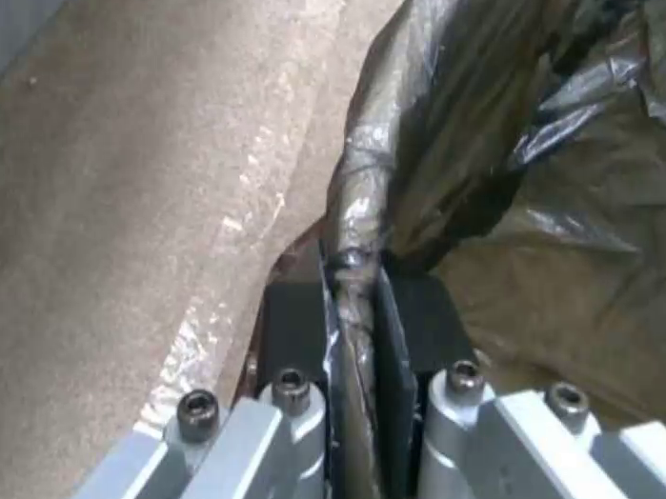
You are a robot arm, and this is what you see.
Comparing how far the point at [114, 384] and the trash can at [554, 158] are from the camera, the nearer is the trash can at [554, 158].
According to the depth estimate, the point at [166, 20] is 40.3 centimetres from the camera.
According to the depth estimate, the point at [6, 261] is 29.2 centimetres from the camera.
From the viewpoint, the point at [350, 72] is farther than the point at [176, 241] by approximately 11.7 centimetres.
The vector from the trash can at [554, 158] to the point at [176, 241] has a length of 24.7 centimetres.
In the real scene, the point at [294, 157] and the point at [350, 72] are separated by 9.8 centimetres, point to point.
